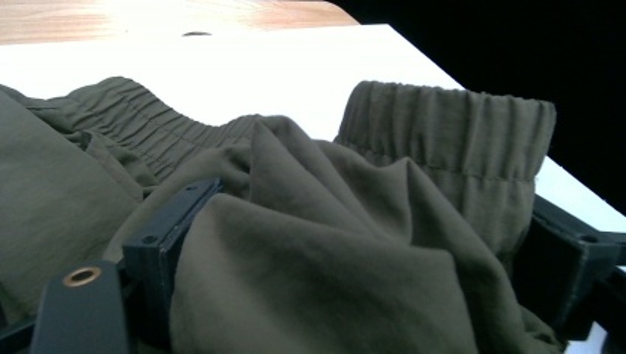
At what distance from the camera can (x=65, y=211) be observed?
8.4cm

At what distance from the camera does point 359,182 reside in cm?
8.3

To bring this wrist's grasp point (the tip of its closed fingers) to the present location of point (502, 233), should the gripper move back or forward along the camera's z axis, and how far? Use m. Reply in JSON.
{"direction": "back", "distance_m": 0.034}

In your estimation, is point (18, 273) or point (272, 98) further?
point (272, 98)

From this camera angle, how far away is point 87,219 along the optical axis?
0.282 ft

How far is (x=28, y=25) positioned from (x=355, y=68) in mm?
269

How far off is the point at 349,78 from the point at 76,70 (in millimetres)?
215

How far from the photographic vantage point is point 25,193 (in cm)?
8.9

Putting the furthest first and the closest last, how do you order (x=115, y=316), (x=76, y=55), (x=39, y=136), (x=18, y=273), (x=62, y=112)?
(x=76, y=55), (x=62, y=112), (x=39, y=136), (x=18, y=273), (x=115, y=316)

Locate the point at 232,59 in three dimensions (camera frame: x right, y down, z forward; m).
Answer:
(-0.066, -0.097, 0.263)

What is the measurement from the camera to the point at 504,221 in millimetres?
80

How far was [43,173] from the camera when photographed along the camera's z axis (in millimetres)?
98

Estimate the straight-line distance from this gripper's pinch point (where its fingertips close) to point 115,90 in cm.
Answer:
13.5

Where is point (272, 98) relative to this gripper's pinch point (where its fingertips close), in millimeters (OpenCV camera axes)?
(-42, -69, 137)

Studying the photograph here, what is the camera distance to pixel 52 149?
0.100 metres

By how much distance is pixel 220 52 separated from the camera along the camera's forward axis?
10.40 inches

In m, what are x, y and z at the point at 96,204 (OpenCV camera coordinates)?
(-0.060, 0.008, 0.089)

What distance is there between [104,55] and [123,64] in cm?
1.4

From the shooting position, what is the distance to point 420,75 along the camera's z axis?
0.368 meters

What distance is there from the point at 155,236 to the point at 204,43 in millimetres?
239

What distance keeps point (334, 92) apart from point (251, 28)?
0.434 feet

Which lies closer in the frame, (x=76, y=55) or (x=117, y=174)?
(x=117, y=174)

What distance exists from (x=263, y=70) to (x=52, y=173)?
19.8 centimetres

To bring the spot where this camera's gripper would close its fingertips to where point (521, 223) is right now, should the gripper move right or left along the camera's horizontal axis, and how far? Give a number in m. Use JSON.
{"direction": "right", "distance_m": 0.043}

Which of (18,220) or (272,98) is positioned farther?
(272,98)

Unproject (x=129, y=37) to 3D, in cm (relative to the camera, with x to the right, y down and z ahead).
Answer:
(-15.5, -11.7, 26.7)

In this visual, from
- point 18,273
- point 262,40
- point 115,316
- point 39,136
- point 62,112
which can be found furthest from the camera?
point 262,40
